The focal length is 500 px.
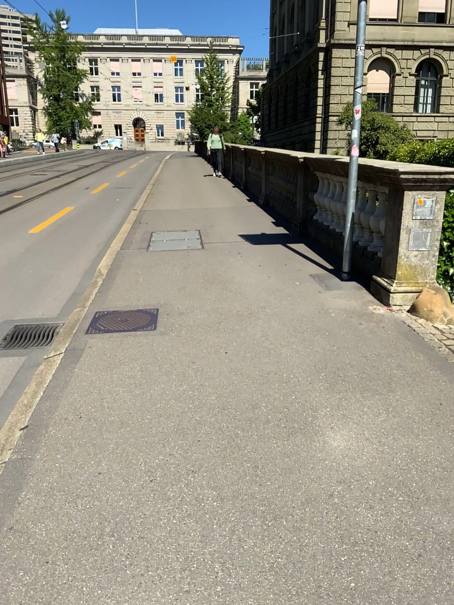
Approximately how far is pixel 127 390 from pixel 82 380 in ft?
1.04

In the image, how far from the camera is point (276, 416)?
2.52 m

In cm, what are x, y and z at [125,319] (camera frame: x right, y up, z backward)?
(-78, -14, -385)

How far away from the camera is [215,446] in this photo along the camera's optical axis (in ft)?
7.52

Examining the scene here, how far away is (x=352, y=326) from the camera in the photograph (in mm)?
3699

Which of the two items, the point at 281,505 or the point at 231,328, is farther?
the point at 231,328

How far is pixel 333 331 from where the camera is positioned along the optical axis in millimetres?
3615

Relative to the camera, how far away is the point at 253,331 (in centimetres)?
364

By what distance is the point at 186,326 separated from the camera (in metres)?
3.74

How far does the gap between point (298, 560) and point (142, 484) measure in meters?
0.71

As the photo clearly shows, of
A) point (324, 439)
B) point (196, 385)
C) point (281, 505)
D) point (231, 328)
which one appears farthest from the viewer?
point (231, 328)

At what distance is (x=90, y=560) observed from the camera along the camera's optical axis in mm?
1695

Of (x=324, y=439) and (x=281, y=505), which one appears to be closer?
(x=281, y=505)

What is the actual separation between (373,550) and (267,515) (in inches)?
15.3

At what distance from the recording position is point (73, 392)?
9.24 ft

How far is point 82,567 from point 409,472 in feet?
4.30

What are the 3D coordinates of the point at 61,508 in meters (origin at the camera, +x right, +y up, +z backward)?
(-0.64, -0.80, -1.94)

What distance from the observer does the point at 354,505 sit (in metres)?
1.90

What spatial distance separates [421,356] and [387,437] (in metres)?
1.01

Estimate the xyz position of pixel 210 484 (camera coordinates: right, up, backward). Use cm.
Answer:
(-7, -75, -204)

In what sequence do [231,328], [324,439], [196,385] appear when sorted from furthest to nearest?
[231,328]
[196,385]
[324,439]

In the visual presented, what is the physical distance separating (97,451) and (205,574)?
0.86m
